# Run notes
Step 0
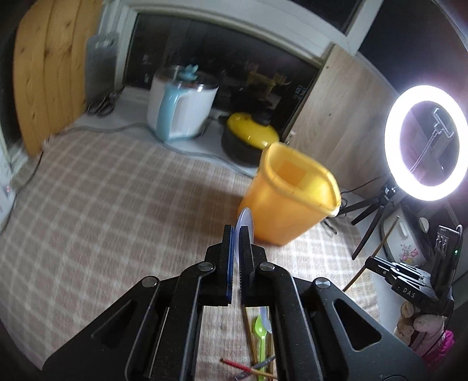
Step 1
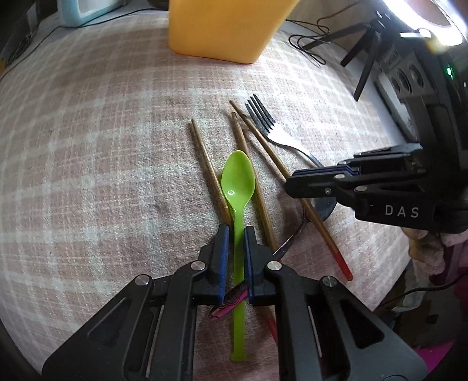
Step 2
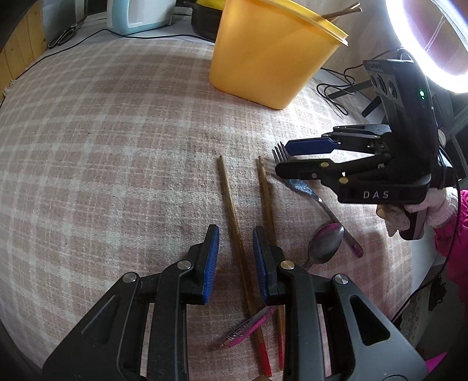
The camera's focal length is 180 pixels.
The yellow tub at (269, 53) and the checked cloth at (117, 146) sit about 19 centimeters from each other.
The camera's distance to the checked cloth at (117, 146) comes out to 15 centimeters.
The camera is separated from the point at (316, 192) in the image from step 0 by 32 centimeters.
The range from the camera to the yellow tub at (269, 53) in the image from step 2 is 15 centimeters.
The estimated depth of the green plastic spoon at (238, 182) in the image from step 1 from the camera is 14 centimeters.
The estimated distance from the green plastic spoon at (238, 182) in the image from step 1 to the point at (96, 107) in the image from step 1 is 16 centimeters.
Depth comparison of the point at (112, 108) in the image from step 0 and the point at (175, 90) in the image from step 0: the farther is the point at (112, 108) in the image from step 0.
